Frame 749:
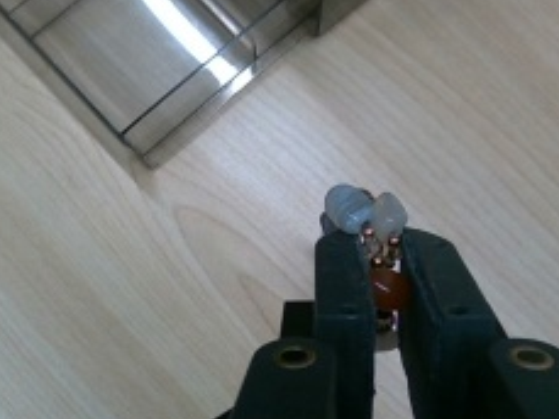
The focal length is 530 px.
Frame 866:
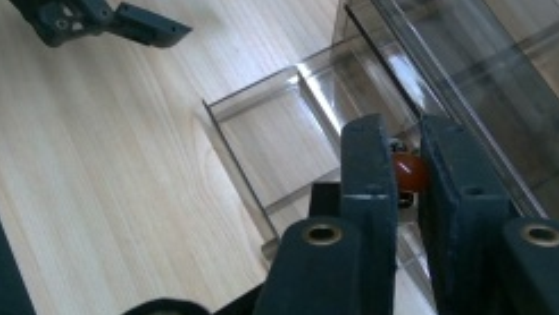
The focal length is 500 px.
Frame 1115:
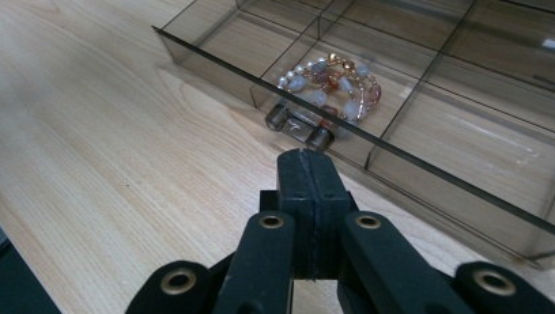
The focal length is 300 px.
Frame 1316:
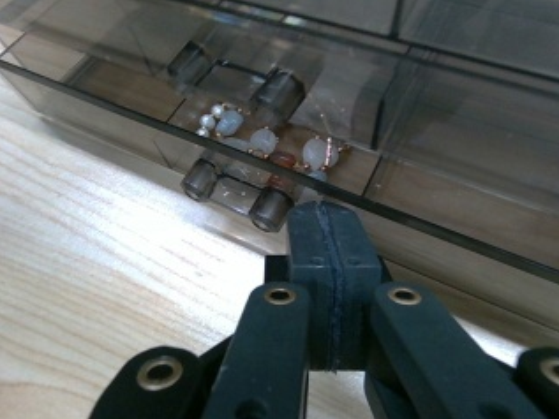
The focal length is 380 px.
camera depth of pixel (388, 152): 9.3 cm
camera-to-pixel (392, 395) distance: 6.4 cm
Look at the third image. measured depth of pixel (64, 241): 14.8 cm
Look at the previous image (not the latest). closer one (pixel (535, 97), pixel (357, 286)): Pixel (357, 286)
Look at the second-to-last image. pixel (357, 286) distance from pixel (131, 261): 11.6 cm
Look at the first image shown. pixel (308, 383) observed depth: 6.5 cm
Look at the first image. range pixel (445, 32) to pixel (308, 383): 21.6 cm
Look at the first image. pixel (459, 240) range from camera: 22.0 cm
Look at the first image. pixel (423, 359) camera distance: 7.9 cm
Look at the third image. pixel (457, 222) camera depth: 13.0 cm
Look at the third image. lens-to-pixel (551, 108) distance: 15.1 cm
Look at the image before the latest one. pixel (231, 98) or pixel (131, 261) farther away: Pixel (231, 98)
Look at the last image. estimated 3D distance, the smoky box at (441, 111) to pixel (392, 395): 5.4 cm
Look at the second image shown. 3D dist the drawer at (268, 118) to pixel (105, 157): 10.7 cm
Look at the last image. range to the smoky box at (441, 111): 7.5 cm
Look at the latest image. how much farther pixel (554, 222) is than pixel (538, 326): 2.9 cm
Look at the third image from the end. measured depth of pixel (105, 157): 33.8 cm
